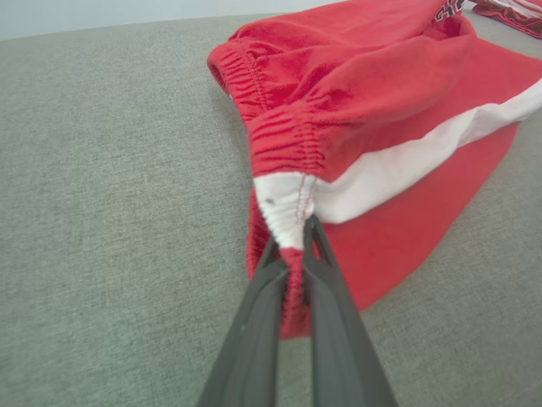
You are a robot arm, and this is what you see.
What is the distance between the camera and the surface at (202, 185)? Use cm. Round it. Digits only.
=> 17
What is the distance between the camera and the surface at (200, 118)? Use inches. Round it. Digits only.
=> 8
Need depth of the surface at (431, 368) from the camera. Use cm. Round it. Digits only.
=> 12
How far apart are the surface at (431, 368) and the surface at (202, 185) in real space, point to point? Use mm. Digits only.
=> 148
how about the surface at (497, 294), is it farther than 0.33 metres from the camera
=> no
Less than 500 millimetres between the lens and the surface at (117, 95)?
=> yes
